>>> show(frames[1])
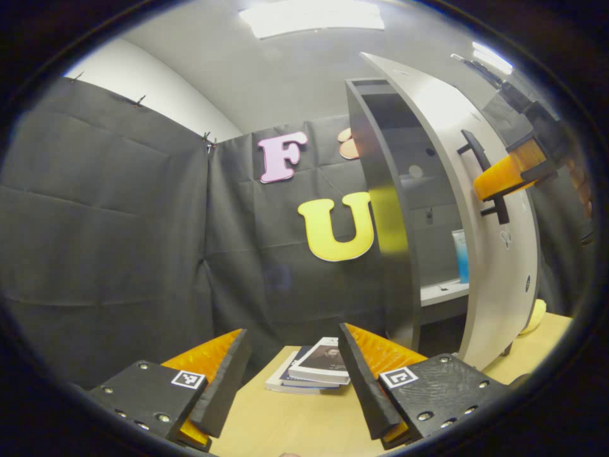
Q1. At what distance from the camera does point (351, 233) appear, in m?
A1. 0.914 m

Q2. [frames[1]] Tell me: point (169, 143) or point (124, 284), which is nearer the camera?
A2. point (124, 284)

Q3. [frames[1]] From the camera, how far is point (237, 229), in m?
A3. 1.005 m

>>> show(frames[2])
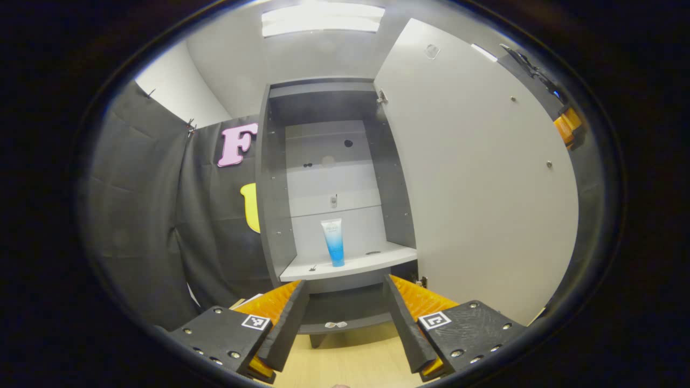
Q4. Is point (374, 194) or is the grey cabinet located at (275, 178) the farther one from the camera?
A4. point (374, 194)

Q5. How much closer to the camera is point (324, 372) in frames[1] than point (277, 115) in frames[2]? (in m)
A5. 0.182 m

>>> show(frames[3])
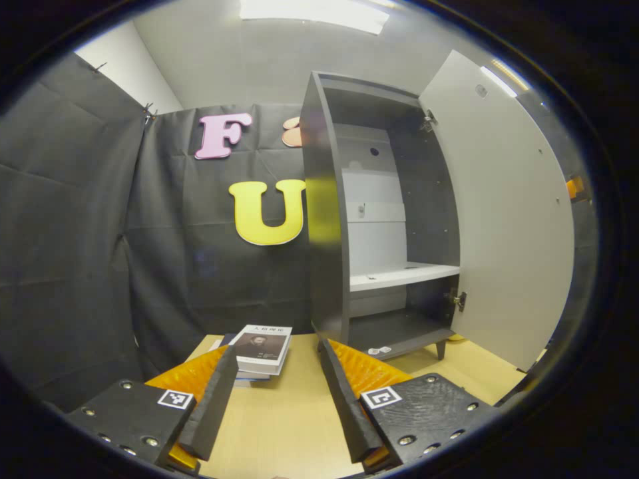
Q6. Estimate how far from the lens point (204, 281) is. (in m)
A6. 0.824 m

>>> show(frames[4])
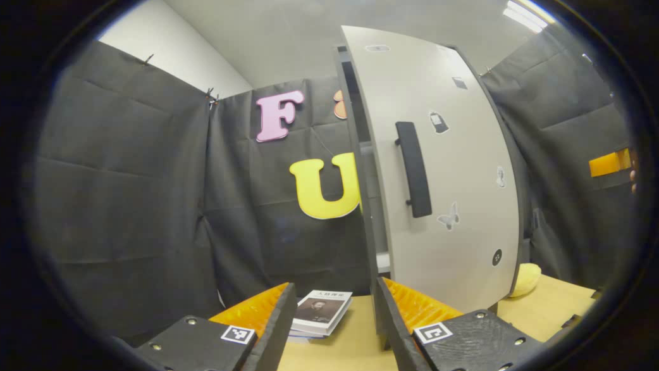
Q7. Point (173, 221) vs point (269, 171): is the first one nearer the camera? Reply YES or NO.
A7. YES

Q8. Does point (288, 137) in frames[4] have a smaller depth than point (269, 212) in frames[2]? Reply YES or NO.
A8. NO

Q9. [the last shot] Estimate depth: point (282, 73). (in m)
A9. 2.426 m

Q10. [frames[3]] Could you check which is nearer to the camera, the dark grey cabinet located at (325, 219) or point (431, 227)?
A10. the dark grey cabinet located at (325, 219)

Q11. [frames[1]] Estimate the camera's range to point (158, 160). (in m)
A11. 0.782 m

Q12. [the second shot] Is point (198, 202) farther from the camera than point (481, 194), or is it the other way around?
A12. point (198, 202)

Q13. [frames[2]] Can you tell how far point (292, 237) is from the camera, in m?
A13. 0.623 m

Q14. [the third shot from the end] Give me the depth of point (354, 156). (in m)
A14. 0.746 m

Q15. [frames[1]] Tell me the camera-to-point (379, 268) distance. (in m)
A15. 0.853 m

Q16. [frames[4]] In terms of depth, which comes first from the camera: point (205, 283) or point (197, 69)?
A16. point (205, 283)

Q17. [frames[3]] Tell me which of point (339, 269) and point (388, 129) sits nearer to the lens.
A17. point (339, 269)

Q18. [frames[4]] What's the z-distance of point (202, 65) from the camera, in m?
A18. 1.434 m

